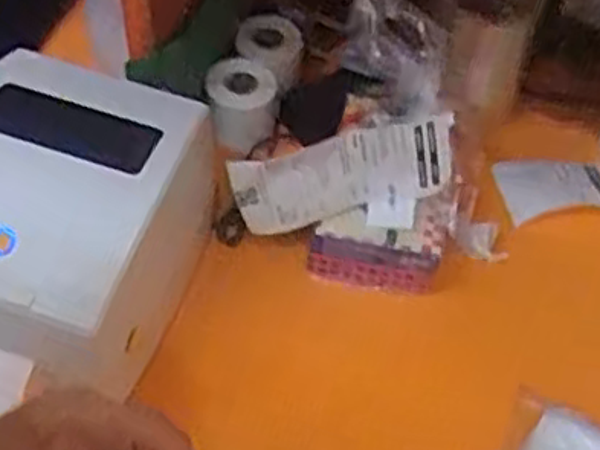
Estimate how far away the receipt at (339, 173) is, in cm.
74.8
